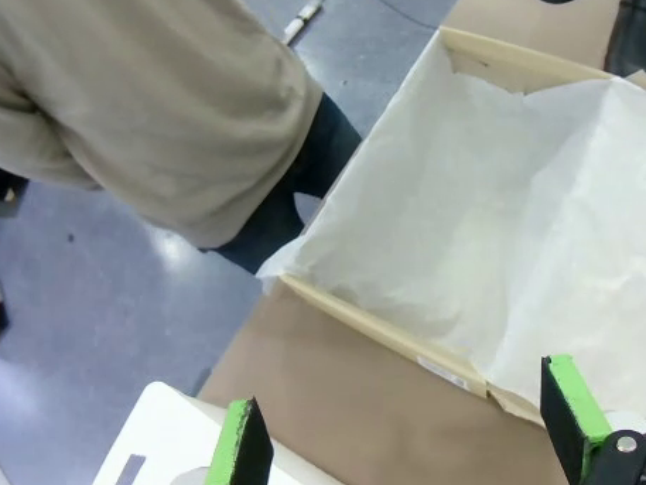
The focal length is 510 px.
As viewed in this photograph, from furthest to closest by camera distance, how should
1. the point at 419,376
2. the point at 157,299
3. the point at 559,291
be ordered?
the point at 157,299, the point at 419,376, the point at 559,291

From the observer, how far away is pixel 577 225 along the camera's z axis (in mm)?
411

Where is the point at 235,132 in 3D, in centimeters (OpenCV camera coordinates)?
(-11.0, -13.6, 62.5)

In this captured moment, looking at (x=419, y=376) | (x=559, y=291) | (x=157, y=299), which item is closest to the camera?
(x=559, y=291)

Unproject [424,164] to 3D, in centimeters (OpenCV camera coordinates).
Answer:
(12.1, -9.3, 60.1)

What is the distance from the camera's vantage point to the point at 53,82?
17.62 inches

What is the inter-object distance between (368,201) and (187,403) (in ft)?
0.882

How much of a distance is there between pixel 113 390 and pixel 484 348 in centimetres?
167.2

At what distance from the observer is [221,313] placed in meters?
1.751

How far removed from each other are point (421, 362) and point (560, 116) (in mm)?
307

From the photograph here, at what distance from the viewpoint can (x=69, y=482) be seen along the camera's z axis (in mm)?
1705

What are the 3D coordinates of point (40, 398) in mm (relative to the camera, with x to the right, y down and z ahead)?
(-1214, 666, 1905)

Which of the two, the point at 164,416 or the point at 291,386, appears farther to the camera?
the point at 291,386

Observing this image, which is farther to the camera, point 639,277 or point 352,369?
point 352,369

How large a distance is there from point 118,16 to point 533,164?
19.04 inches

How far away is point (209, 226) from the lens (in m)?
0.741

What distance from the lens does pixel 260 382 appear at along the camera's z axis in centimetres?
57.3

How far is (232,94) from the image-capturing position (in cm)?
60.1

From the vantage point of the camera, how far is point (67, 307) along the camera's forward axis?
203.5 cm

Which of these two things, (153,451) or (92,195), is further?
(92,195)

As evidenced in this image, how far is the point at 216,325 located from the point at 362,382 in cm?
127.6

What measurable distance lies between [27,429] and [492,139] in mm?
2173

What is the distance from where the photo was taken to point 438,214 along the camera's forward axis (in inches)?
22.79
